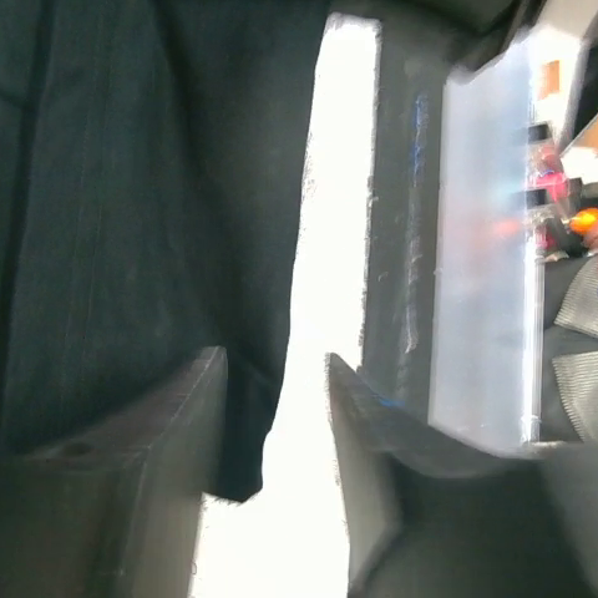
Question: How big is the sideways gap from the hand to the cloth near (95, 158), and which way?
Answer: For the cloth near (95, 158): 5.7 centimetres left.

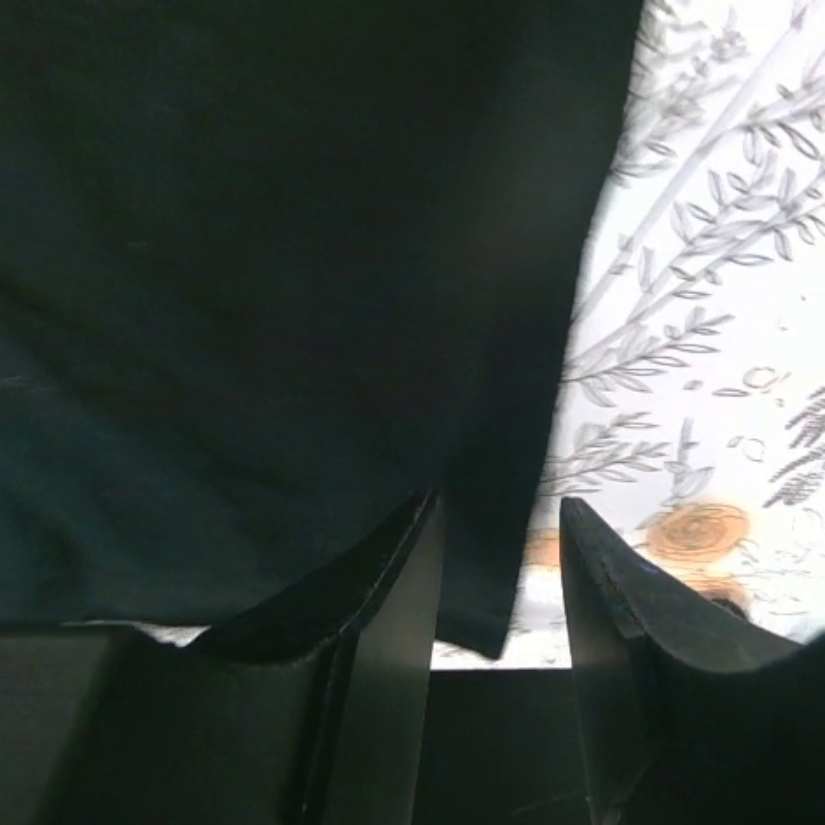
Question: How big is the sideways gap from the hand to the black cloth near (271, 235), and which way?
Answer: For the black cloth near (271, 235): 3.7 centimetres left.

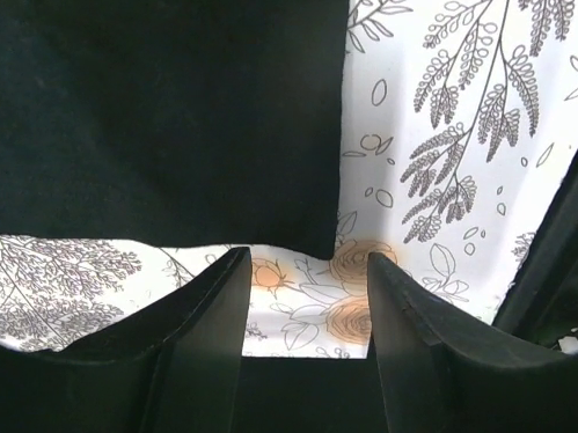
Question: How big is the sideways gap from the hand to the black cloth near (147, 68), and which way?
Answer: For the black cloth near (147, 68): 4.2 centimetres left.

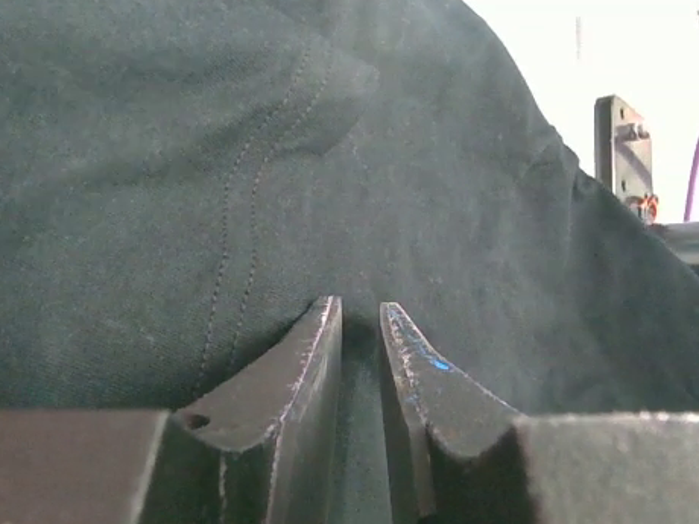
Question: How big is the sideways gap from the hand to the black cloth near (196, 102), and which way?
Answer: For the black cloth near (196, 102): 3.2 centimetres left.

